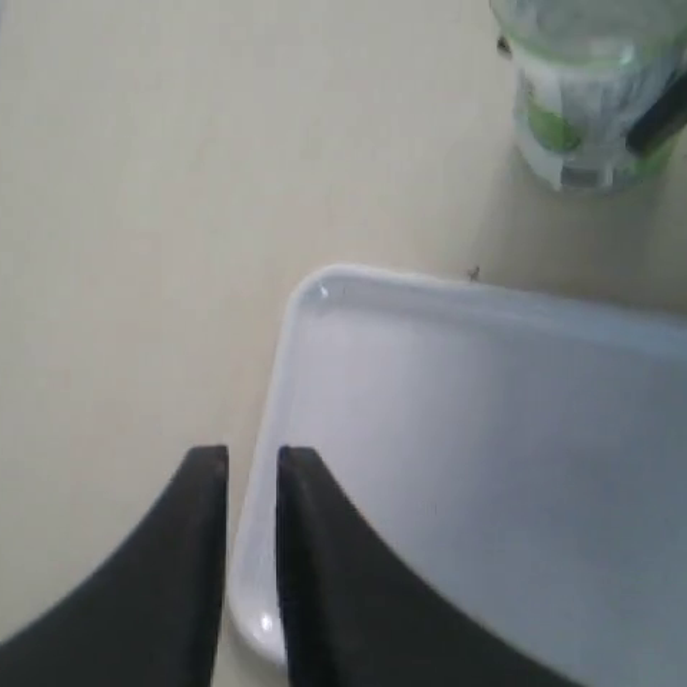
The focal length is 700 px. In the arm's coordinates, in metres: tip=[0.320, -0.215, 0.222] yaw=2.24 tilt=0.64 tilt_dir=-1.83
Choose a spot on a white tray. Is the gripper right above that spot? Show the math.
White tray: pixel (518, 437)
Spot straight below the gripper: (463, 439)
Error right in the image ≈ 0.026 m
Error up in the image ≈ 0.002 m
Image right, in the arm's axes = (cos(yaw), sin(yaw)) = (cos(2.24), sin(2.24)) = (-0.620, 0.784)
Image up, in the arm's axes = (-sin(yaw), cos(yaw)) = (-0.784, -0.620)
Move = error right × image right + error up × image up = 0.026 × (-0.620, 0.784) + 0.002 × (-0.784, -0.620) = (-0.018, 0.019) m
Goal = tip + move = (0.320, -0.215) + (-0.018, 0.019) = (0.302, -0.196) m
Distance to move = √((-0.018)² + 0.019²) = 0.026 m
Lined up (within 0.02 m)? 0.026 ≥ 0.02, so no
